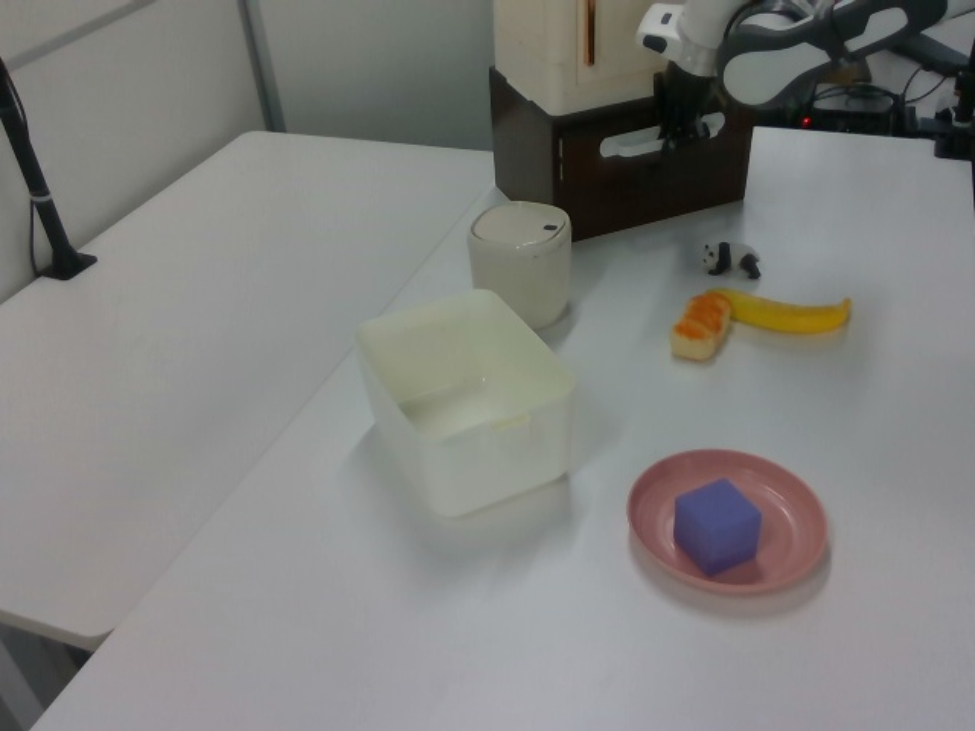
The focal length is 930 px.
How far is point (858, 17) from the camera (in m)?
0.966
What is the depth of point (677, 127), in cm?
132.5
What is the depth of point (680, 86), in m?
1.241
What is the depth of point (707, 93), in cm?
124.8
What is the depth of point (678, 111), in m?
1.292
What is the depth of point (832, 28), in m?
0.985
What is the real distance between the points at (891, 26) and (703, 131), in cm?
34.8
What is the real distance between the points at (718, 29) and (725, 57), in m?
0.090
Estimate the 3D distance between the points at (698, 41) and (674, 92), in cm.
9.7
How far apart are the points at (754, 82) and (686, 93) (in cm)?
19.6
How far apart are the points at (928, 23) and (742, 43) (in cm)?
19.2
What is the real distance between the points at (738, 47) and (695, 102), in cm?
20.3
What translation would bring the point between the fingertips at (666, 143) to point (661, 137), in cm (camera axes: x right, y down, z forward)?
-0.9, -0.7, -1.0
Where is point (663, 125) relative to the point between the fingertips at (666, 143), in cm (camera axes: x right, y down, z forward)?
-1.0, -1.9, -3.1
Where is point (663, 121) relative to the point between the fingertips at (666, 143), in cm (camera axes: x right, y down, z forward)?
-1.2, -2.4, -3.7
